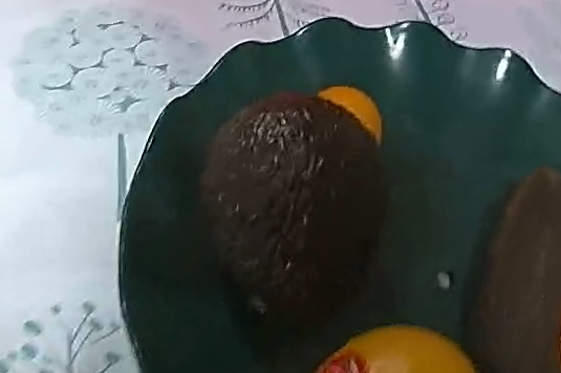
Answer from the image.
The physical width of the dark bumpy avocado near (293, 176) comes out to 5.8 cm.
By my estimate, the dark bumpy avocado near (293, 176) is 18.5 cm from the camera.
